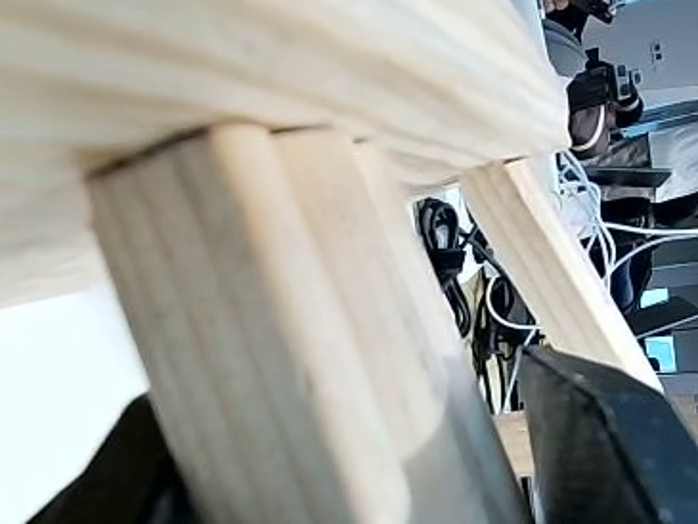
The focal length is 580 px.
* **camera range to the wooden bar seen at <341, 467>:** 56 mm.
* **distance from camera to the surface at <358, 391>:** 59 mm.
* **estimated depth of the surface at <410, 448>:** 60 mm.
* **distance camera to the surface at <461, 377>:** 73 mm.
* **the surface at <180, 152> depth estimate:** 62 mm.
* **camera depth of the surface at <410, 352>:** 65 mm.
